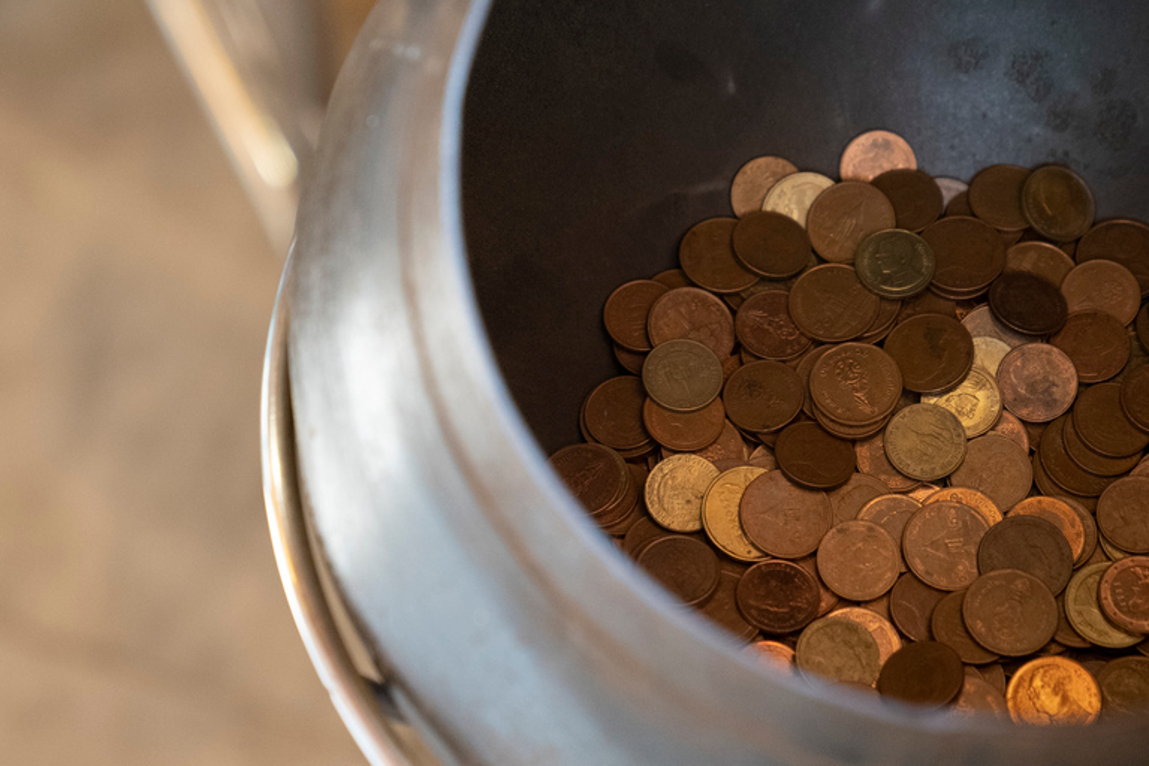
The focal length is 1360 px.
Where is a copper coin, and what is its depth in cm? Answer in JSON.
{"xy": [1028, 551], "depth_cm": 30.0}
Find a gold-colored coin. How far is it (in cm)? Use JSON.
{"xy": [727, 513], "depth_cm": 30.5}
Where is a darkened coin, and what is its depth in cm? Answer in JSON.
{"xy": [1010, 612], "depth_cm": 29.1}
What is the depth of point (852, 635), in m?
0.290
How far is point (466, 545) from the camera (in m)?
0.196
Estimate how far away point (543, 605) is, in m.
0.192
